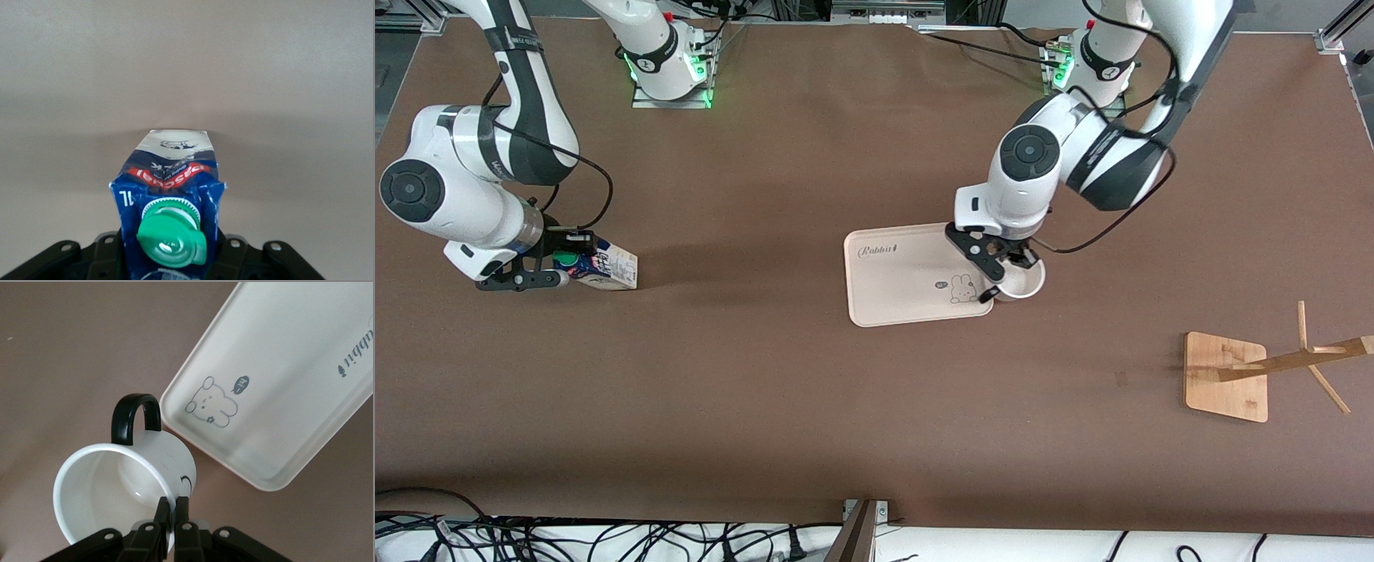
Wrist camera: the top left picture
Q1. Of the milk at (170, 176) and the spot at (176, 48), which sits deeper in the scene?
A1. The spot at (176, 48), it's more distant.

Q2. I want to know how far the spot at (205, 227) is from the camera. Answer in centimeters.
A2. Maybe 11.2 centimeters.

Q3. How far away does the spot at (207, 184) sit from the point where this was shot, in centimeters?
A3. 11.2 centimeters or so.

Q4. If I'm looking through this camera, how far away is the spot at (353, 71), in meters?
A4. It's 0.290 meters away.

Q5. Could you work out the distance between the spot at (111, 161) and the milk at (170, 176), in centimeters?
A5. About 21.2 centimeters apart.

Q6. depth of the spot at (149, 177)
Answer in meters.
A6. Its depth is about 0.121 meters.

